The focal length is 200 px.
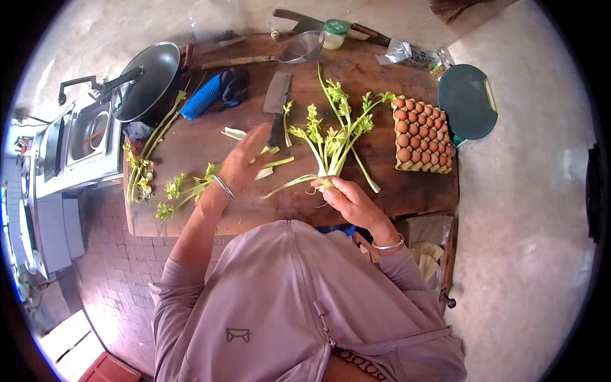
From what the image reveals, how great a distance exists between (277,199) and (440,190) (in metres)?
0.690

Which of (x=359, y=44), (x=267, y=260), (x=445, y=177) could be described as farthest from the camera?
(x=445, y=177)

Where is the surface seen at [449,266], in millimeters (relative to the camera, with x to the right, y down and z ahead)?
(718, 359, 715)

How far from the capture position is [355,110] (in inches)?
24.35

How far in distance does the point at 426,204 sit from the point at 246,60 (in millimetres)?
887

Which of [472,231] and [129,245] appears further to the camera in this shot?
[129,245]

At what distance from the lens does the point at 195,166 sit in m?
0.568

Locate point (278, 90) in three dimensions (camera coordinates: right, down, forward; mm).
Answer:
(-81, -337, 571)

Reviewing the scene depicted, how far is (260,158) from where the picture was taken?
319 mm

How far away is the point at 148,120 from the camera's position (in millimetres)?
477

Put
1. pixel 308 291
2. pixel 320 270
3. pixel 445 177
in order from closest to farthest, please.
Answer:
pixel 308 291 → pixel 320 270 → pixel 445 177

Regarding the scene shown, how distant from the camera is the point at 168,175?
541mm

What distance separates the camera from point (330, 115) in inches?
23.73

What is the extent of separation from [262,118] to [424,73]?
0.795 m

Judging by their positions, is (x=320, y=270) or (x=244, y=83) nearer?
(x=320, y=270)

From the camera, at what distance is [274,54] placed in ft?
1.945

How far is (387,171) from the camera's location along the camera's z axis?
638 millimetres

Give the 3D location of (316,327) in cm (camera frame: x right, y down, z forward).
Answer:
(1.5, 14.8, 18.1)

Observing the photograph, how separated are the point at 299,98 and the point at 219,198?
458 millimetres

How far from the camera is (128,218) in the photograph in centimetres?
51.5

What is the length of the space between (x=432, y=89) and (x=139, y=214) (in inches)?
53.40

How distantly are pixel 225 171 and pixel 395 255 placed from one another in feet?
1.047

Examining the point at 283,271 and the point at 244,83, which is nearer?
the point at 283,271
